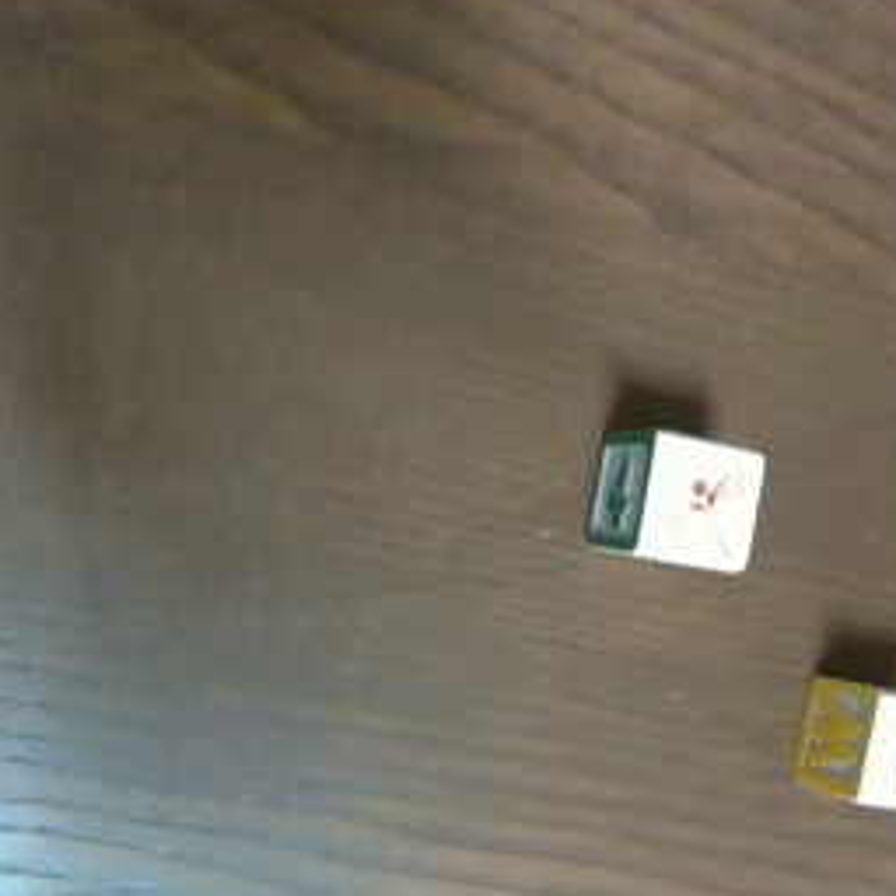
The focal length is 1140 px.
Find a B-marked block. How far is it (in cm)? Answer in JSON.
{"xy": [883, 736], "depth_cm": 29.6}
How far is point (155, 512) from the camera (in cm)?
26.0
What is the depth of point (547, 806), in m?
0.301
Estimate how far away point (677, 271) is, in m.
0.295
